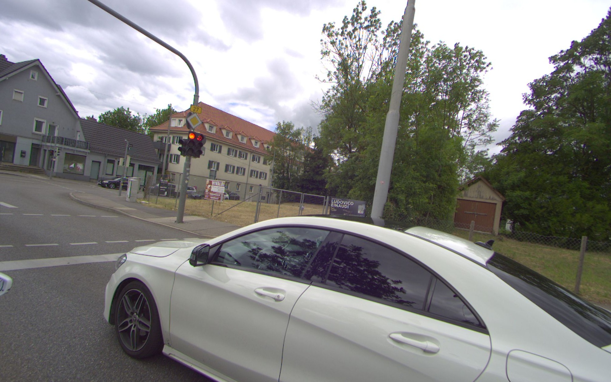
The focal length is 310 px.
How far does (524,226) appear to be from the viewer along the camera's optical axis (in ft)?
68.5

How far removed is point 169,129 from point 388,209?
42.5m

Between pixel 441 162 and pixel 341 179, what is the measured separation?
17.1 m

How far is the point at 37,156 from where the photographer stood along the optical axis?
119ft

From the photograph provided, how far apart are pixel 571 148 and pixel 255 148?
50460 millimetres

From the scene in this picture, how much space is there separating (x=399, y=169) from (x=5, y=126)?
4202cm

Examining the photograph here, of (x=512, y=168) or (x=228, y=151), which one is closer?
(x=512, y=168)

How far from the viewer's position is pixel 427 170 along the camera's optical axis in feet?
37.8

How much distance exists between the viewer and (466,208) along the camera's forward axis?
2208 centimetres

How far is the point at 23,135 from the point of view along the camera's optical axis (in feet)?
113

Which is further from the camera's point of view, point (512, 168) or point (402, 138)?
point (512, 168)

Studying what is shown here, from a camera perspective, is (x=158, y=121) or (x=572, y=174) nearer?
(x=572, y=174)

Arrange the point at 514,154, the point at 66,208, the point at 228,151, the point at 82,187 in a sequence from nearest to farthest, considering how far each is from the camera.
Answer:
1. the point at 66,208
2. the point at 514,154
3. the point at 82,187
4. the point at 228,151

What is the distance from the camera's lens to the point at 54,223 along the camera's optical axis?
824 cm

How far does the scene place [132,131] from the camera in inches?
1941

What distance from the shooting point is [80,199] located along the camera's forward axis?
14.7 meters

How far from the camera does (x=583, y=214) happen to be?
1914cm

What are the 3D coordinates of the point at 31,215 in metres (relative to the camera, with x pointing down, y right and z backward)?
(0.44, -7.96, -9.09)

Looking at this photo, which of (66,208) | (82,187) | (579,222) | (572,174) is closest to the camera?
(66,208)

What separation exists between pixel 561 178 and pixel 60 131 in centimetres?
4907

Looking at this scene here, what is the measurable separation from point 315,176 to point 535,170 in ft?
94.4

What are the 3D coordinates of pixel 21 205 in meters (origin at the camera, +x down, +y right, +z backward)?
(0.19, -9.94, -10.94)

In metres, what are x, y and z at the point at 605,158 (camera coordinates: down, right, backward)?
(-2.42, 18.40, -19.33)
